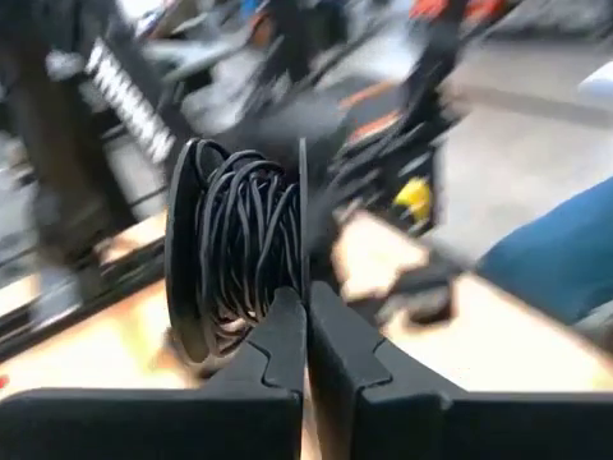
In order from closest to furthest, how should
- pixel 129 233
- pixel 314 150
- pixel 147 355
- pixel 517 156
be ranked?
1. pixel 314 150
2. pixel 147 355
3. pixel 129 233
4. pixel 517 156

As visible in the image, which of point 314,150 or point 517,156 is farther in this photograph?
point 517,156

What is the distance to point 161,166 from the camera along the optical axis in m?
0.319

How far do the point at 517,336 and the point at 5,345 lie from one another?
0.600m

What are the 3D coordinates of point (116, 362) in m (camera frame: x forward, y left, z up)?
(0.468, 0.224, -0.156)

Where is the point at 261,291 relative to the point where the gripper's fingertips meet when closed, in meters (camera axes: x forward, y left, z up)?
(0.007, 0.013, 0.003)

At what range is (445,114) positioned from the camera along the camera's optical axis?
0.759 m

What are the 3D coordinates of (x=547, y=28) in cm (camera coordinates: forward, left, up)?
(311.7, -171.5, 143.9)

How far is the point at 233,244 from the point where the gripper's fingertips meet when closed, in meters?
0.030

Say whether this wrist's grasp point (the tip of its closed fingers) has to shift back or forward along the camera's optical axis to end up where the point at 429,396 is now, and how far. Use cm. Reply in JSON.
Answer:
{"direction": "back", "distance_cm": 6.7}

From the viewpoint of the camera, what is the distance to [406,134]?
0.753m

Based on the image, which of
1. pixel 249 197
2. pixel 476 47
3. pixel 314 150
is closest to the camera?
pixel 249 197

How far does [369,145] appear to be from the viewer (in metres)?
0.755

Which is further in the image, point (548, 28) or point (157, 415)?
point (548, 28)

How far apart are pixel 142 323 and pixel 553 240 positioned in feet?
2.080

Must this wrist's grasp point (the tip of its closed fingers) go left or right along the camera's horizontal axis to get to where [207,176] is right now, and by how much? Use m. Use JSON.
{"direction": "left", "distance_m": 0.032}

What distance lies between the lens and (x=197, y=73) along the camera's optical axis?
0.943 metres

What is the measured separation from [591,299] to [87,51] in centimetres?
72.8

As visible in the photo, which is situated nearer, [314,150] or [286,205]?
[286,205]

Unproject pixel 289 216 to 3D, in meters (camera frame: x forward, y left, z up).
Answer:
(0.121, 0.005, 0.004)

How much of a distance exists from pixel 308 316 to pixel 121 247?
61.1 centimetres

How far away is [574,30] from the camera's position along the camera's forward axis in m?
3.014

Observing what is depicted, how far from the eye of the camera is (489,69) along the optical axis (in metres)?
3.087

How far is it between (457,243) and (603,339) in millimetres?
1361

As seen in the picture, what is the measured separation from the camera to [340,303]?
3.64 inches

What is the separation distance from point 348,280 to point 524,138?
209.0cm

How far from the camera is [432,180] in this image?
2.611 feet
